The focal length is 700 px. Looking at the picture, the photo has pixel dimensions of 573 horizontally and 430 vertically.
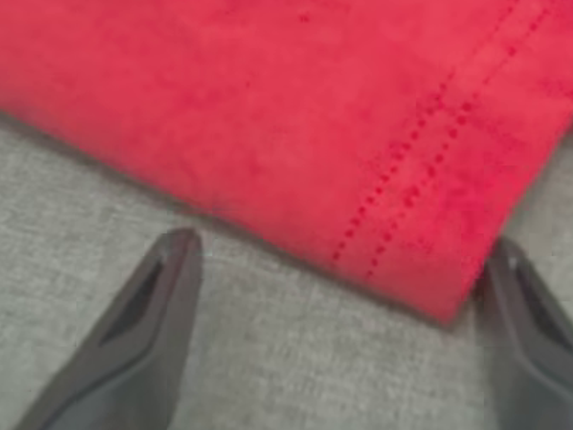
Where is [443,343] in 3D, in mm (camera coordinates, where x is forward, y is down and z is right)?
(95, 18, 22)

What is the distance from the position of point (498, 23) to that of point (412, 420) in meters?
0.06

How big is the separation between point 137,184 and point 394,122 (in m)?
0.05

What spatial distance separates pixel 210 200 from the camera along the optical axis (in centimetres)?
11.3

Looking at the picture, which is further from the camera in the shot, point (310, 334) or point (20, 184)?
point (20, 184)

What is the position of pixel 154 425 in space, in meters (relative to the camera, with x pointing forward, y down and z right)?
(0.085, 0.025, -0.016)

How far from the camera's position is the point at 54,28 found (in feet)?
0.41

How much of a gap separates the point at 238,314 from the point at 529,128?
0.05 meters

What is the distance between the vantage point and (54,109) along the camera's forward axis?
12.5cm

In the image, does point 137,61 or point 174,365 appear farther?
point 137,61

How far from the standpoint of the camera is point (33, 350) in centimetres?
10.8

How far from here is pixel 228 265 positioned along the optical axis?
11.0cm

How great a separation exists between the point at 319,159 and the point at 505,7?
0.127 feet

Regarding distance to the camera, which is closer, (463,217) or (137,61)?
(463,217)

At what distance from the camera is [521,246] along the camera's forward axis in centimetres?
9.9

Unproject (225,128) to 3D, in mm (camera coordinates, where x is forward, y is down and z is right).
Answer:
(112, -14, -10)

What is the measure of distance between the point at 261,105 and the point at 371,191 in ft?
0.08

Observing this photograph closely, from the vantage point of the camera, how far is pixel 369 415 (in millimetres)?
91

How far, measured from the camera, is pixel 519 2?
0.11 meters

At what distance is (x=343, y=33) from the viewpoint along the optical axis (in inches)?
4.42

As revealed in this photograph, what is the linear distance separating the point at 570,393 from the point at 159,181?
0.07 metres
